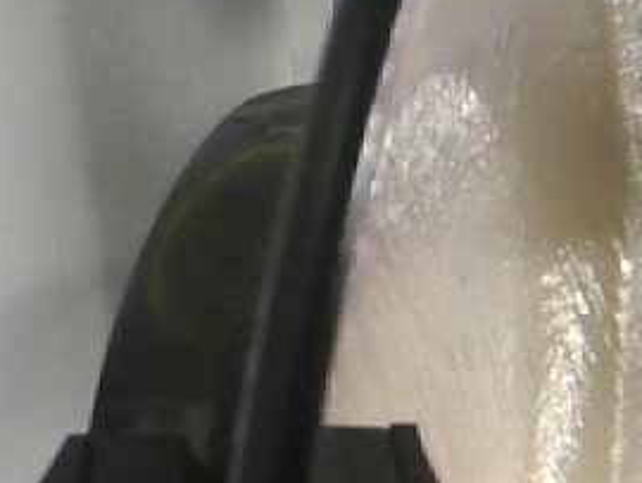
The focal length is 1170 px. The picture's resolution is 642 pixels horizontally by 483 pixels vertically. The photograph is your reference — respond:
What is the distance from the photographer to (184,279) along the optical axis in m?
0.12

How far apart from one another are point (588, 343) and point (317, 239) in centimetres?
17.1

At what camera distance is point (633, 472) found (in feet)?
0.83

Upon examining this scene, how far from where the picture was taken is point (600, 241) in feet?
0.80

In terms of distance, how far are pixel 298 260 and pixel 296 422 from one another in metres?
0.01

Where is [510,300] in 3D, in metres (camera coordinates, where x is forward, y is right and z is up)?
(0.219, 0.034, -0.011)

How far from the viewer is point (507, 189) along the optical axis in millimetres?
206

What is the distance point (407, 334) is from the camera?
7.14 inches

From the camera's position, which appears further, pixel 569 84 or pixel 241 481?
pixel 569 84

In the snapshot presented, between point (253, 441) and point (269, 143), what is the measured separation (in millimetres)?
50

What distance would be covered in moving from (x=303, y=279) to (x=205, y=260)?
0.03 metres

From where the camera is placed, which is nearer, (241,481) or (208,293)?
(241,481)

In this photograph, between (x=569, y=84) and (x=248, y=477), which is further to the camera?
(x=569, y=84)

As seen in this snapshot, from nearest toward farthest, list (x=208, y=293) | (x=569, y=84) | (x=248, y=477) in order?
1. (x=248, y=477)
2. (x=208, y=293)
3. (x=569, y=84)

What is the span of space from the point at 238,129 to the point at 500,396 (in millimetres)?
102

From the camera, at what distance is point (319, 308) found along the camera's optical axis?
9.1 cm

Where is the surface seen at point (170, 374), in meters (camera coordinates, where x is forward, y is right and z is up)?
(0.113, -0.015, -0.013)

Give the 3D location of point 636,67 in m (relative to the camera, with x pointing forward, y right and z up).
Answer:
(0.224, 0.058, 0.032)

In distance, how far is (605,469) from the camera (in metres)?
0.26

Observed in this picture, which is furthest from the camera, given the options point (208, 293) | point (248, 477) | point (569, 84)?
point (569, 84)

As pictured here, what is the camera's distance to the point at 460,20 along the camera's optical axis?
0.17 metres

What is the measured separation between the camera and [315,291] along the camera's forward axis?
91 millimetres
